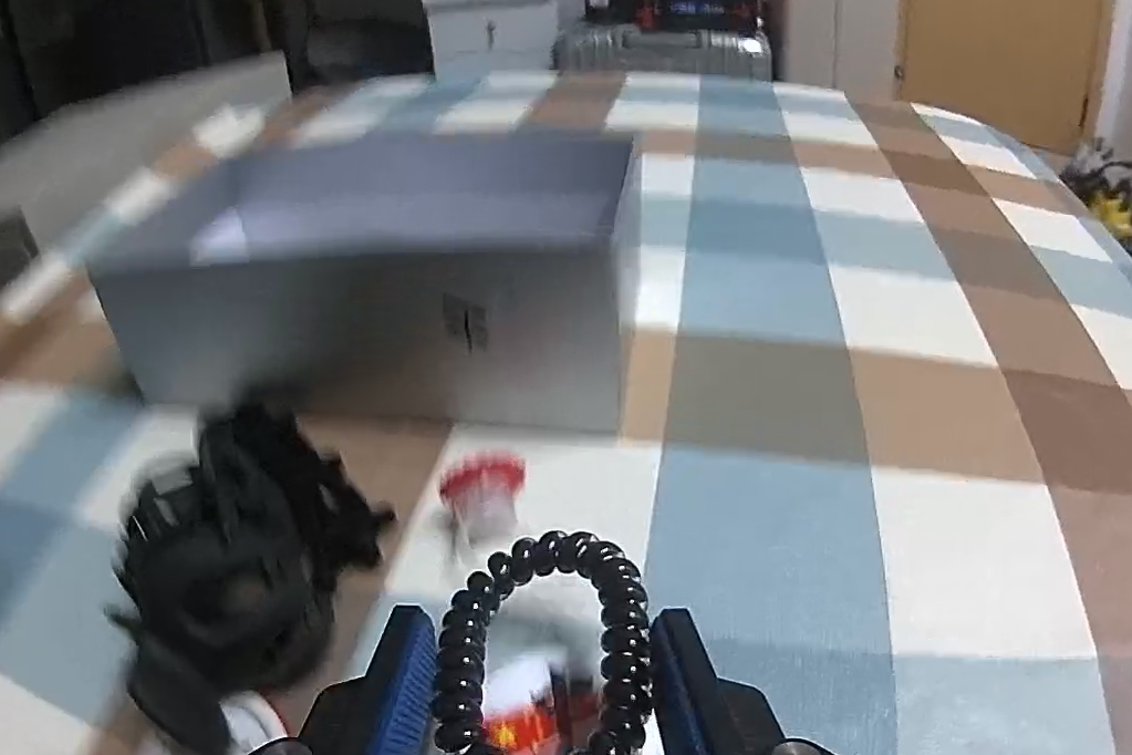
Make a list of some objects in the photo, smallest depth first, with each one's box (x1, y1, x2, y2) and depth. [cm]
- small red-capped container: [438, 453, 526, 544]; 17.1 cm
- gray storage box: [90, 131, 636, 432]; 17.3 cm
- silver suitcase: [553, 24, 773, 81]; 126.3 cm

